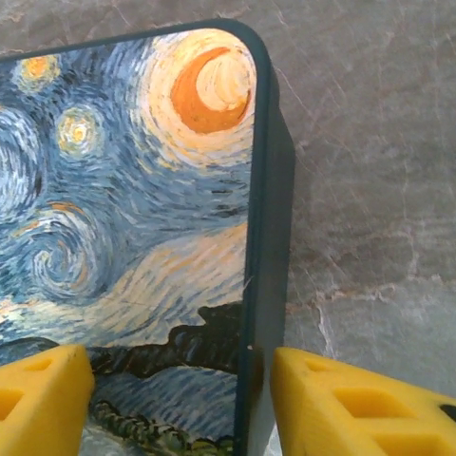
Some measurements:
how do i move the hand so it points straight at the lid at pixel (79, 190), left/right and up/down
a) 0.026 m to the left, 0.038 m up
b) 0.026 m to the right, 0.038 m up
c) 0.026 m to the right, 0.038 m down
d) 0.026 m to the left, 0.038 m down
a
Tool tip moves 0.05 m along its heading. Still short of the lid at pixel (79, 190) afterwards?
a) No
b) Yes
a
